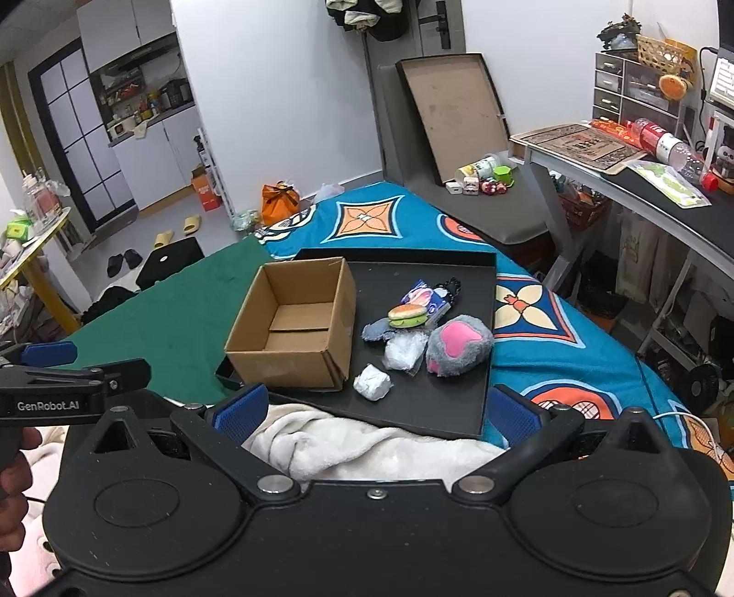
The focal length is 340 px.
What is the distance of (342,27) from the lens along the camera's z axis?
1.374 meters

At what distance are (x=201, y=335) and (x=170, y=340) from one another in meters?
0.089

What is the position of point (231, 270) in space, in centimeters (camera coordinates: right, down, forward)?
(-36.0, -7.9, 79.1)

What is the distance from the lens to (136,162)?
2.150m

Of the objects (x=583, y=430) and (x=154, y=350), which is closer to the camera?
(x=583, y=430)

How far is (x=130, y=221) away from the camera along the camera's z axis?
248.2 cm

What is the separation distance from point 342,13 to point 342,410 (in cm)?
154.0

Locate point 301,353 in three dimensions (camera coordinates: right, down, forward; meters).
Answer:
(-0.097, 0.065, 0.430)

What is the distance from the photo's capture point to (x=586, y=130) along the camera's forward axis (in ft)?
1.853

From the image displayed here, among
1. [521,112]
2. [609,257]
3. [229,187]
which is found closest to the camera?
[609,257]

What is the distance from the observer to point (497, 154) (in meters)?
0.968

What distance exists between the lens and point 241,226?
1626 millimetres

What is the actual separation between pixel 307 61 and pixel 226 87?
1.442 ft

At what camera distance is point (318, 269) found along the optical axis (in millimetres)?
583

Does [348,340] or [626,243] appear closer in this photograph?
[348,340]

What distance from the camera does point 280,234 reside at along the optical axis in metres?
0.864

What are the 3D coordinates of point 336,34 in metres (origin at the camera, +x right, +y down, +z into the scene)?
(-0.214, -1.415, 1.391)

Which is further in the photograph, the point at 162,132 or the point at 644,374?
the point at 162,132

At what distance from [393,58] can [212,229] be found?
58.13 inches

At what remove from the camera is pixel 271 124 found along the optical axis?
1556mm

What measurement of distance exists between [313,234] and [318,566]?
0.836 meters

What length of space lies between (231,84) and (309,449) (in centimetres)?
169.5

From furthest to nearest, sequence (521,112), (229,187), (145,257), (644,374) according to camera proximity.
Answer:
(145,257) → (229,187) → (521,112) → (644,374)
